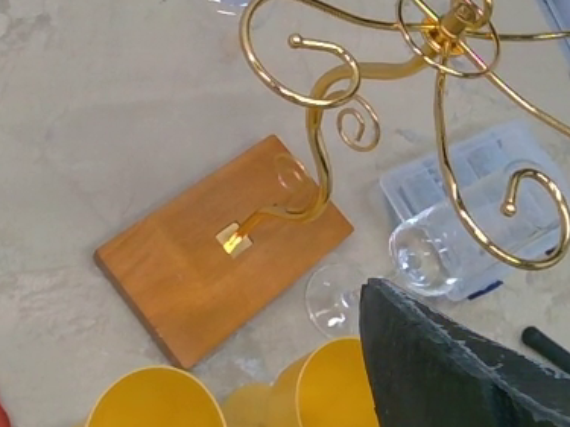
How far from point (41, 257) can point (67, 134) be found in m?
0.119

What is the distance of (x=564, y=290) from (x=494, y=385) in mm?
688

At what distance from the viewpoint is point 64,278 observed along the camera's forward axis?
0.517 metres

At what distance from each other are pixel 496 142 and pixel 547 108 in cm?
14.5

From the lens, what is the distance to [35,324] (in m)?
0.495

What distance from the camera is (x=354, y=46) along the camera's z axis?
75.0cm

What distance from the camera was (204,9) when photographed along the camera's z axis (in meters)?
0.685

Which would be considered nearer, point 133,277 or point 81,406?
point 81,406

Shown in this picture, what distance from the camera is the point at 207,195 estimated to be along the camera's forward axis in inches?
22.73

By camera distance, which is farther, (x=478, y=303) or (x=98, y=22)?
(x=478, y=303)

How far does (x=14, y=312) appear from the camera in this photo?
1.613 feet

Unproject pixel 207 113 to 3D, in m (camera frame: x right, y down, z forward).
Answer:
(-0.078, -0.099, 0.635)

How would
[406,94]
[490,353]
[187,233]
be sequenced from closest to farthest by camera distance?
1. [490,353]
2. [187,233]
3. [406,94]

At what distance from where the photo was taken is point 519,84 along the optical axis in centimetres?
83.4

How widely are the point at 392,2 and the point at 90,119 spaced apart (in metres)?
0.419

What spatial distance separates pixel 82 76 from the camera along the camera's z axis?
59.5 cm

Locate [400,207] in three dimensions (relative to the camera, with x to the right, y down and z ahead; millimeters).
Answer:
(112, -7, 671)

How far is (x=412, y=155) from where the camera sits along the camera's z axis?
2.354 feet

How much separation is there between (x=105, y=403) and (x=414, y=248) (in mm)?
339

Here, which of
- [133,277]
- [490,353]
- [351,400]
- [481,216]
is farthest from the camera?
[481,216]

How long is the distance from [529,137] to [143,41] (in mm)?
440

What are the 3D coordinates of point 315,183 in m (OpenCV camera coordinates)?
(0.027, -0.030, 0.630)

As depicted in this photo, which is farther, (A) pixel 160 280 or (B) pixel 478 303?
(B) pixel 478 303
